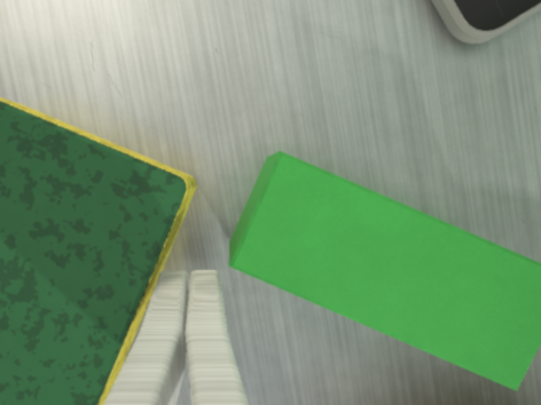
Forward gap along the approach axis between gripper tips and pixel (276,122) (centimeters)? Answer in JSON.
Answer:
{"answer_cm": 4.6}
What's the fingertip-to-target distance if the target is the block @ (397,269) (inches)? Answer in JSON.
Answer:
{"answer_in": 2.3}
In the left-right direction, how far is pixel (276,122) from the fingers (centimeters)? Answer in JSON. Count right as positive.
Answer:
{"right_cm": 2.9}
